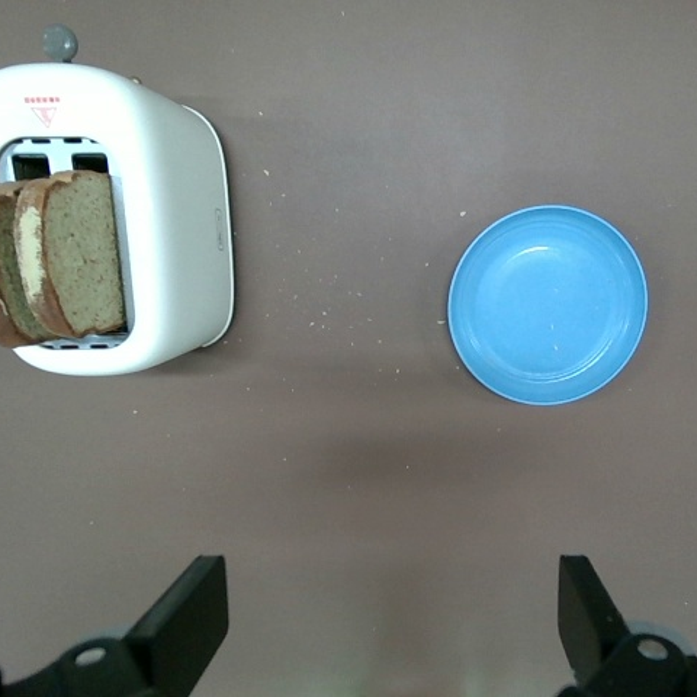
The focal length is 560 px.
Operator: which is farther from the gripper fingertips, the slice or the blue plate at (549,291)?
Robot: the blue plate
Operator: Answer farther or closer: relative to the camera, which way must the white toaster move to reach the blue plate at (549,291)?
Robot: farther
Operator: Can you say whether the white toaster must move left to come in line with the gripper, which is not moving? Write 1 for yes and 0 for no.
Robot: 0
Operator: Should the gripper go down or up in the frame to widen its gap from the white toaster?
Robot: down
